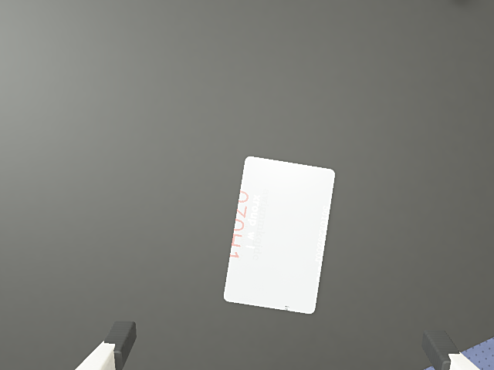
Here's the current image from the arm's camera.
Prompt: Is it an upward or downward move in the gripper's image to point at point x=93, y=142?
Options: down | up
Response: up

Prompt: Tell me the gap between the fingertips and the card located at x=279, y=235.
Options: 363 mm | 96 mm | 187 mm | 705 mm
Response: 96 mm

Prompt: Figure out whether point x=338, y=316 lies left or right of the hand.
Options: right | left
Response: right

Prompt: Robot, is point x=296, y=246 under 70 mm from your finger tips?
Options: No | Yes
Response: No

